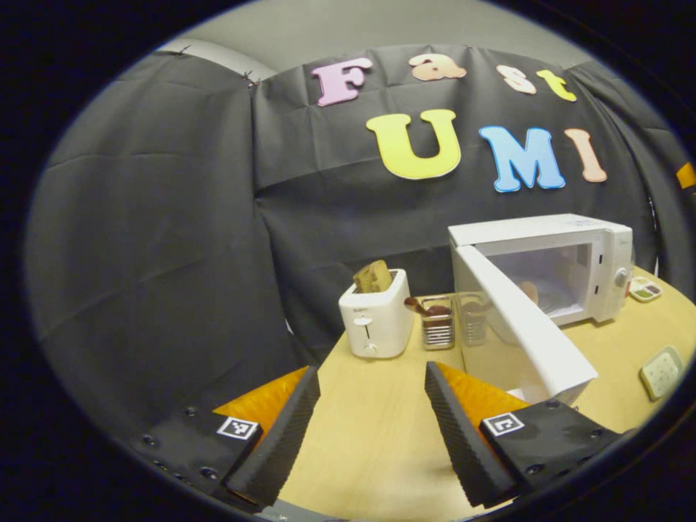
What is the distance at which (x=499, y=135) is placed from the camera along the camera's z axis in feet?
2.08

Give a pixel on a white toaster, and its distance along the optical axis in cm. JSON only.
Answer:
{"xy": [375, 322], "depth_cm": 45.9}

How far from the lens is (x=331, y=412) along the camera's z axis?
0.34 meters

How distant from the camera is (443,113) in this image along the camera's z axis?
67.8 cm

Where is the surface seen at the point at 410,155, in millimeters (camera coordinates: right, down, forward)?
(217, -434, 733)

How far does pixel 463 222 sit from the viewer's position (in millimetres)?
732

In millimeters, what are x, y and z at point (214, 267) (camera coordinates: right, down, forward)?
(-417, 22, 640)

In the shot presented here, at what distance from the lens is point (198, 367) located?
52.0 centimetres

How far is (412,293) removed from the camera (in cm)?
79.7

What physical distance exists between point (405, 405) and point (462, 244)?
349 mm

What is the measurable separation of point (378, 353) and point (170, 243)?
64.6cm

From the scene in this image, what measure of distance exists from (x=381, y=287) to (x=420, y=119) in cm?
73.9

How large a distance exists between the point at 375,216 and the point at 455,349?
0.54 m

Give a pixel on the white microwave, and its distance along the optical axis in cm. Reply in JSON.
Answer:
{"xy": [557, 236], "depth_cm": 30.4}

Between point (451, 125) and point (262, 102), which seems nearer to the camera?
point (451, 125)

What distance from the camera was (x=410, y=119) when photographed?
712 millimetres

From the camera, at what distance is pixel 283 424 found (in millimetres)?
73

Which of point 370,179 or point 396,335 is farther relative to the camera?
point 370,179

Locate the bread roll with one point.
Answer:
(529, 290)
